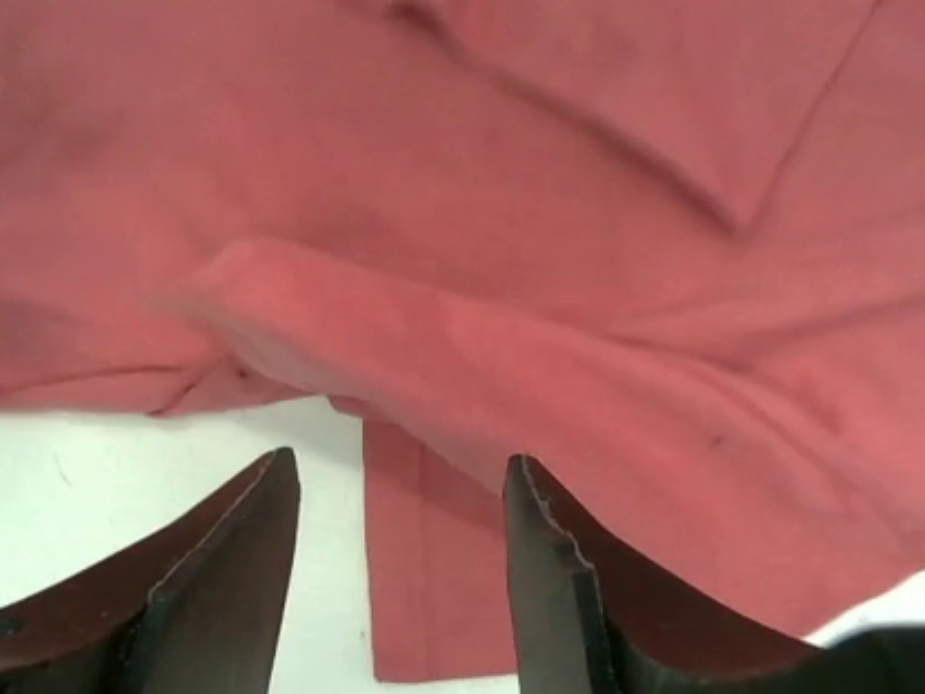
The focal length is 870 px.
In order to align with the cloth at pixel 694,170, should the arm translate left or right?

Right, I think.

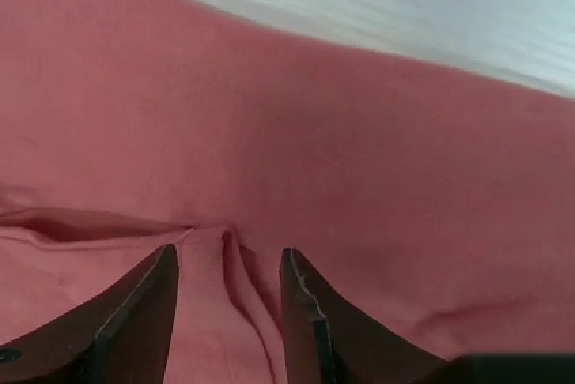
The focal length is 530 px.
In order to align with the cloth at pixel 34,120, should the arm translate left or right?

Left, I think.

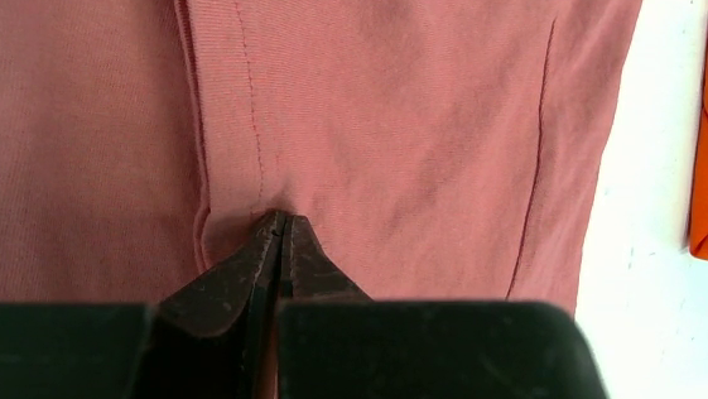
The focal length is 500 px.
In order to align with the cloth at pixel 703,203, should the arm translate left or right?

Right, I think.

